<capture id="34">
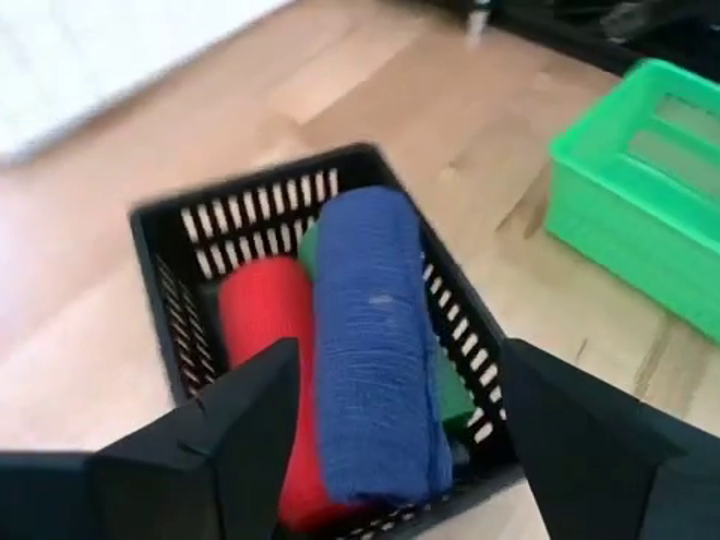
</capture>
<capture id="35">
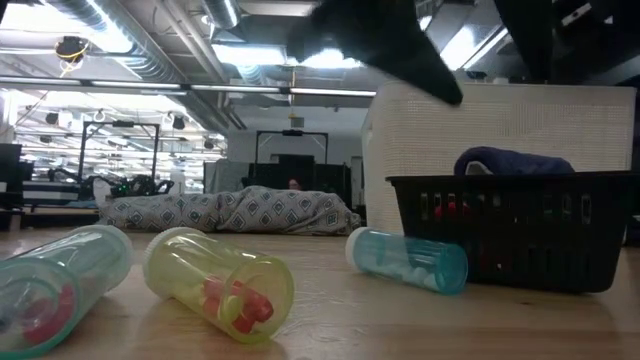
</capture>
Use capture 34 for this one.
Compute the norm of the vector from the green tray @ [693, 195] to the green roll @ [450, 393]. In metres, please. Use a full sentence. Between the green tray @ [693, 195] and the green roll @ [450, 393], the distance is 0.212 meters.
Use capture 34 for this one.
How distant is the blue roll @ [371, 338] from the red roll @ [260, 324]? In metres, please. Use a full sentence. The distance of the red roll @ [260, 324] from the blue roll @ [371, 338] is about 0.053 meters.
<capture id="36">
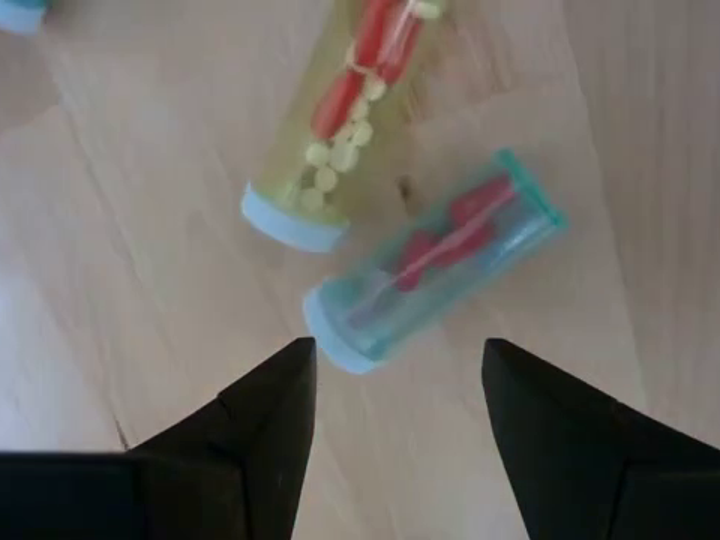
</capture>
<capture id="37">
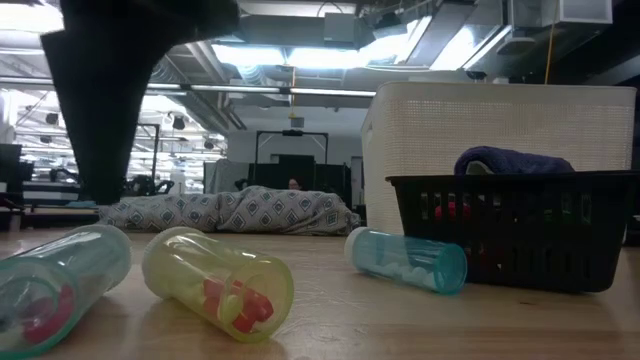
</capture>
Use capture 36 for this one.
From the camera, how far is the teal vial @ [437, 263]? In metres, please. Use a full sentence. Along the camera's viewing axis, the teal vial @ [437, 263] is 0.135 meters out.
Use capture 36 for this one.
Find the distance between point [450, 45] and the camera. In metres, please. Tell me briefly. The distance between the lens and point [450, 45] is 0.119 meters.
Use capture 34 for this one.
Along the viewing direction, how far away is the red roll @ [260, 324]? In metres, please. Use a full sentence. The distance between the lens and the red roll @ [260, 324] is 0.191 meters.
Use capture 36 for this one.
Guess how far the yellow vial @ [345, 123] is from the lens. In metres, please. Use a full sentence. The photo places the yellow vial @ [345, 123] at a depth of 0.130 meters.
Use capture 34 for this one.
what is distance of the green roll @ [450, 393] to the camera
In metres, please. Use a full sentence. The camera sees the green roll @ [450, 393] at a depth of 0.184 meters.
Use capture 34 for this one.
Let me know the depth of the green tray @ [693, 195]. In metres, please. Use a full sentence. The distance from the camera to the green tray @ [693, 195] is 0.287 meters.
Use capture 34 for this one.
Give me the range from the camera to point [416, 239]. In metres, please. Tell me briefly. Measured from the camera, point [416, 239] is 0.188 meters away.
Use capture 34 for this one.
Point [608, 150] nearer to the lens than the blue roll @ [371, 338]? Nope
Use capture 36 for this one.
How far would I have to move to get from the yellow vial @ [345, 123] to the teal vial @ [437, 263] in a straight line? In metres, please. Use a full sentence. The yellow vial @ [345, 123] and the teal vial @ [437, 263] are 0.045 meters apart.
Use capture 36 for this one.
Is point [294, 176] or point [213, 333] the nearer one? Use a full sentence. Of point [294, 176] and point [213, 333], nearest the camera position is point [294, 176].
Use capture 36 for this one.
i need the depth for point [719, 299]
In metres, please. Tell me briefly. The distance from the camera to point [719, 299] is 0.123 meters.
